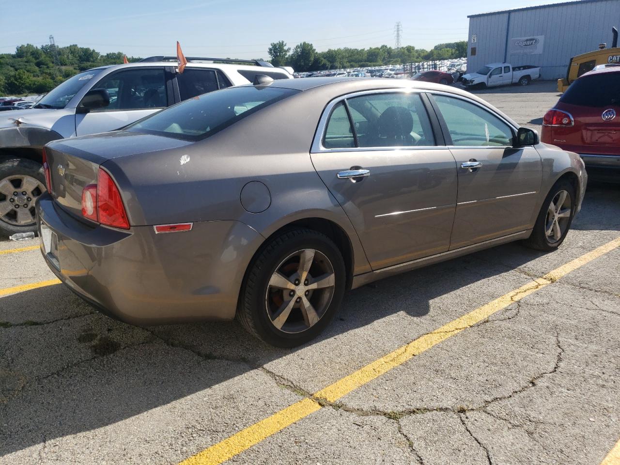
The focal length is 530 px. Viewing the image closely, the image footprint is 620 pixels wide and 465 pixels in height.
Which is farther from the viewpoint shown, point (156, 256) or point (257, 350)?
point (257, 350)

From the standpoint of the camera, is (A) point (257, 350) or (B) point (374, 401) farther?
(A) point (257, 350)

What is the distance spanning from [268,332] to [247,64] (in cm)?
669

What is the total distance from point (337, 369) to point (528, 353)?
3.93 feet

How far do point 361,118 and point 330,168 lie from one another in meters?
0.54

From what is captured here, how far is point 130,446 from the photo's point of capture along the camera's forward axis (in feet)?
7.78

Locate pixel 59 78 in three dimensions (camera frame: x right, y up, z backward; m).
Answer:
(-26.39, 16.19, -55.56)

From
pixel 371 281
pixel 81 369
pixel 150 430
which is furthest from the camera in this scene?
pixel 371 281

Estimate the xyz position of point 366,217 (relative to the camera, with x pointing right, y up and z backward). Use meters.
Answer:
(0.37, 0.10, -3.39)

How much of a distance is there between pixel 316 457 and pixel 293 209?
131cm

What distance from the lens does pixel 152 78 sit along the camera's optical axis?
636cm

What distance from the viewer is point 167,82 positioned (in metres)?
6.43

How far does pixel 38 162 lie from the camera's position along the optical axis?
18.5 ft

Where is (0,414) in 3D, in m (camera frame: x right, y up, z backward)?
(-1.50, -0.88, -2.55)

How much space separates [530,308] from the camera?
3885 mm

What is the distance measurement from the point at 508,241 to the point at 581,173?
1.26 meters

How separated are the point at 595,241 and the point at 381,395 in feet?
12.3

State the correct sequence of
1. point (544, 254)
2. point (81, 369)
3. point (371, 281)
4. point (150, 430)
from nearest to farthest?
point (150, 430)
point (81, 369)
point (371, 281)
point (544, 254)

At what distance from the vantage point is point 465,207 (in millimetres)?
4035

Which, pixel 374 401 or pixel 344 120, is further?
pixel 344 120

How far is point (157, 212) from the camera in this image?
8.58 feet

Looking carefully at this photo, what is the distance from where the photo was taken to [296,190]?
303 cm

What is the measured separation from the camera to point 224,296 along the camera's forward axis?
287cm
